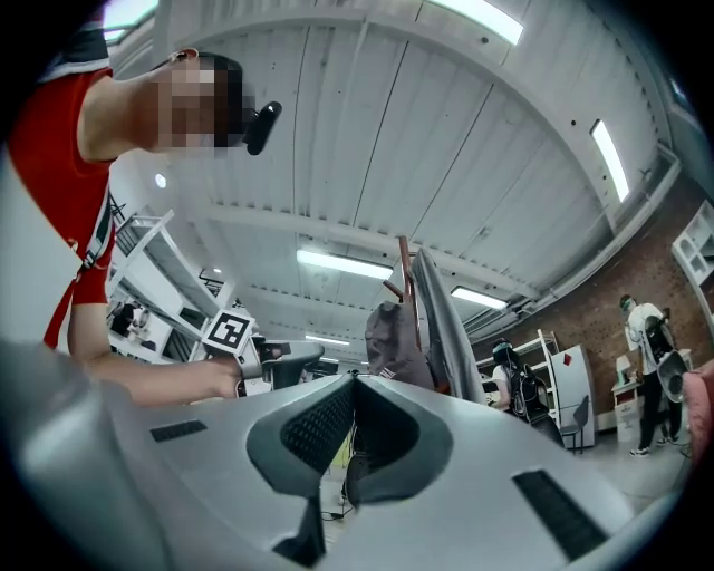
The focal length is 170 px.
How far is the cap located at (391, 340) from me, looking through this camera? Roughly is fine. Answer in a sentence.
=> Looking through the camera, the cap located at (391, 340) is about 0.4 metres away.
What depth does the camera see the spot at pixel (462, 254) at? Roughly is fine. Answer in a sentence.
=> The estimated depth of the spot at pixel (462, 254) from the camera is 2.1 metres.
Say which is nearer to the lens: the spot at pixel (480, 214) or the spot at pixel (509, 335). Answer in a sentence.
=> Weighing the spot at pixel (480, 214) against the spot at pixel (509, 335) for camera distance, the nearer is the spot at pixel (480, 214).
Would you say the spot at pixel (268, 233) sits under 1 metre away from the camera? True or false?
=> False.
